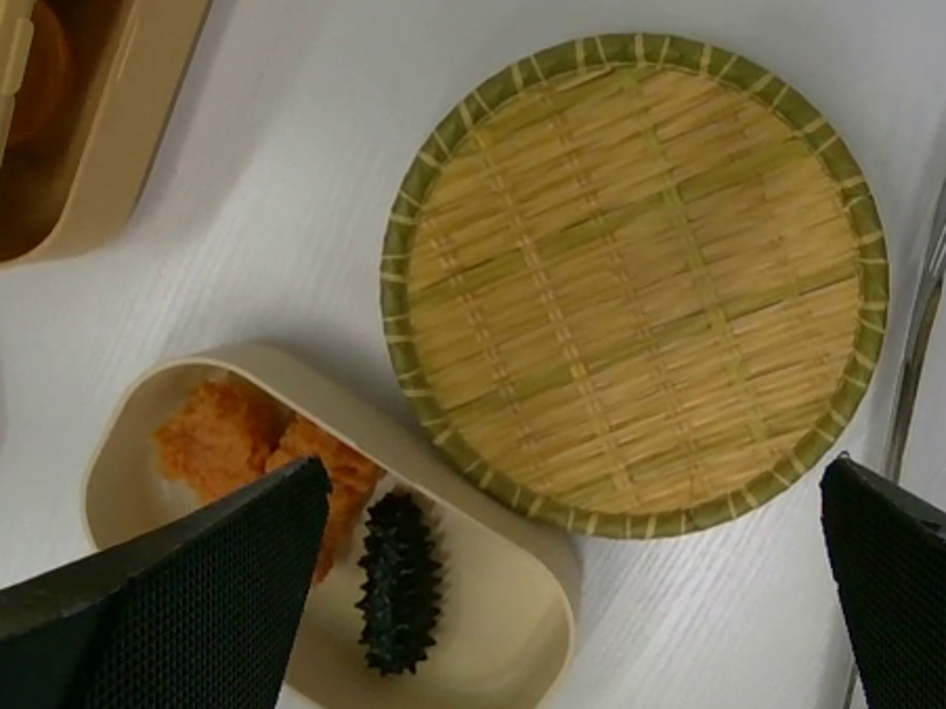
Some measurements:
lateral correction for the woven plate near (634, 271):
right
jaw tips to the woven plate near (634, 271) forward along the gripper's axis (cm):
14
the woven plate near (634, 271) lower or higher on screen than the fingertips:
higher
